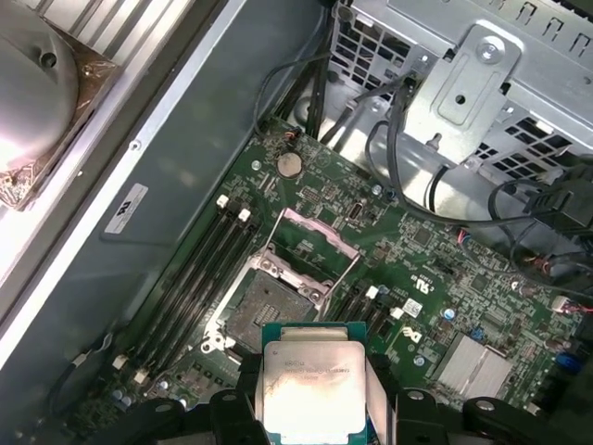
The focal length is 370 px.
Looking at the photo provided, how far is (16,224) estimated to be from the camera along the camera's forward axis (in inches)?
12.99

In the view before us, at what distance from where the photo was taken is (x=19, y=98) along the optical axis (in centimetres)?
27.8

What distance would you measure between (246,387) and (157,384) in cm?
20.3

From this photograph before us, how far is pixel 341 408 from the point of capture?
0.495 ft

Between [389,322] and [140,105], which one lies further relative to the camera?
[389,322]

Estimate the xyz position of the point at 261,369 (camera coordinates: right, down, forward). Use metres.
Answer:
(-0.013, 0.056, 0.145)

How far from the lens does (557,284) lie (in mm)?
298

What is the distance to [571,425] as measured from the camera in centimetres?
24.7

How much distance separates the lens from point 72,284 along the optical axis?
186 mm

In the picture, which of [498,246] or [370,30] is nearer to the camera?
[370,30]

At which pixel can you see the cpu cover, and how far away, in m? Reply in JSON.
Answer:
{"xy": [321, 229], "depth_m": 0.299}

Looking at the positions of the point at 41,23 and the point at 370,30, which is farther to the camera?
the point at 41,23

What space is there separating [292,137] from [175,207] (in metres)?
0.106

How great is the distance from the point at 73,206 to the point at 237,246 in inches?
6.10

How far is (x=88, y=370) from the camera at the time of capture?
0.905 feet

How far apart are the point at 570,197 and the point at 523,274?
0.079 meters

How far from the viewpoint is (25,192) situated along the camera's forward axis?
12.63 inches

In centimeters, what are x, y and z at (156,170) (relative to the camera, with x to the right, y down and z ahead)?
(-7.4, -3.0, 19.6)
